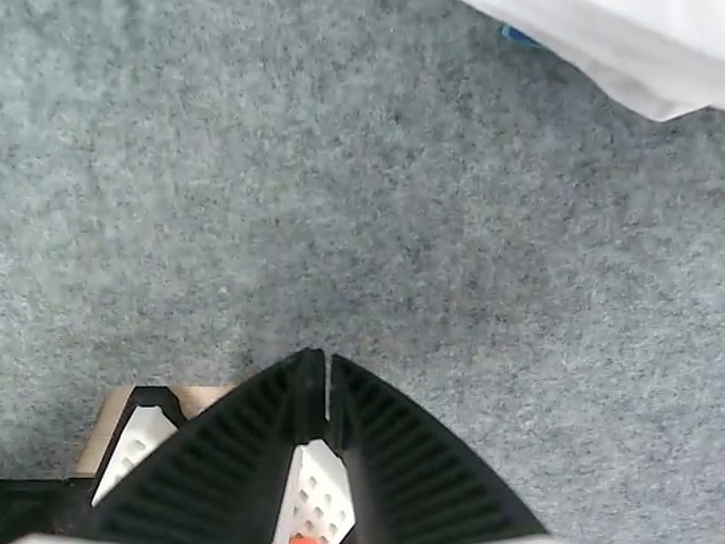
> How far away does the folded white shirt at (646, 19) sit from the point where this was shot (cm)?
11.0 cm
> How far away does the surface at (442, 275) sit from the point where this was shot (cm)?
20.9 cm
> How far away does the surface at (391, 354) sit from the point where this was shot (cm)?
22.5 cm
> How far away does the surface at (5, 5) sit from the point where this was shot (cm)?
17.5 cm
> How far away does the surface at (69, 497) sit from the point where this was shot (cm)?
26.7 cm
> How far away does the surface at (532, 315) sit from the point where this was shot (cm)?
21.4 cm
